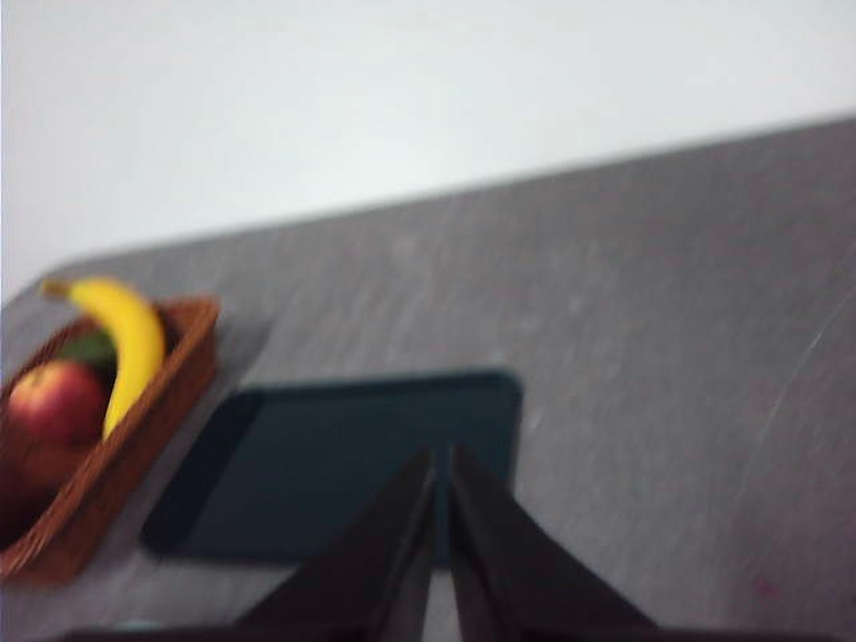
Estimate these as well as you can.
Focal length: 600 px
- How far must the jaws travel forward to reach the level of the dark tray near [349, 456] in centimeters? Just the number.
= 27.1
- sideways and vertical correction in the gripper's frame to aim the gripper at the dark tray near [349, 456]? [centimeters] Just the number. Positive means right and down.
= -6.5, 18.2
